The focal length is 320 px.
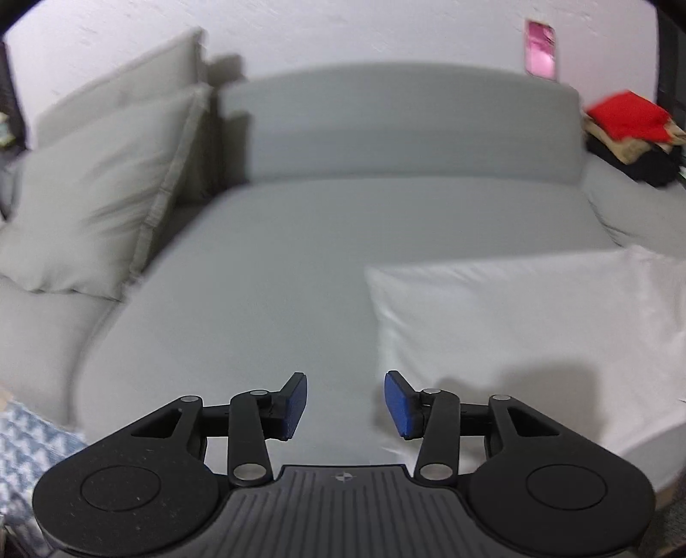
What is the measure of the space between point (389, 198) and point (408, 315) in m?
0.276

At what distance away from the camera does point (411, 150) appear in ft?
1.968

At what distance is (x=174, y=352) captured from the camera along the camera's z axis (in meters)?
0.307

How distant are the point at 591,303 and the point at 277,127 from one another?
2.199 ft

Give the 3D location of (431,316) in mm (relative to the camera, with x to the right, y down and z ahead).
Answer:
(78, 18, 297)

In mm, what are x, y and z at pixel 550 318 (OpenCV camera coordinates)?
(201, 20, 273)

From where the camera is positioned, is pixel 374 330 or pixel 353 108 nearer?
pixel 374 330

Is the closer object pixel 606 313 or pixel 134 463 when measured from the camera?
pixel 134 463

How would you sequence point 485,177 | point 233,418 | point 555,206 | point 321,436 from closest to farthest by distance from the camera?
point 233,418 < point 321,436 < point 555,206 < point 485,177

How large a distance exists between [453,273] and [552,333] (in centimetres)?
13.2

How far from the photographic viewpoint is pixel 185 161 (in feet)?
1.706

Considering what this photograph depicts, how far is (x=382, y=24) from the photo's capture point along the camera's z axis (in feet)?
1.764

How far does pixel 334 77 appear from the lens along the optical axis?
1.843ft

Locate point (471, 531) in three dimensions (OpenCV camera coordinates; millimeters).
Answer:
(21, 40, 41)

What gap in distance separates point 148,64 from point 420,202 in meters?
0.755

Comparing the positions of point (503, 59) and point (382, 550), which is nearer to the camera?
point (382, 550)

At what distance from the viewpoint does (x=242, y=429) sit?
7.5cm

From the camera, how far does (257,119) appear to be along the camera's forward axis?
2.047 ft

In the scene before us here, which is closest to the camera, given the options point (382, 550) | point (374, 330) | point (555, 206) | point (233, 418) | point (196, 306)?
point (382, 550)

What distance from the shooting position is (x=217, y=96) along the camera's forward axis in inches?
24.19

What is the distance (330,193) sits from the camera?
54.8 cm

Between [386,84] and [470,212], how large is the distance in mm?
341

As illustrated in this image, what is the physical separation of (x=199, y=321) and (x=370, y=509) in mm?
341
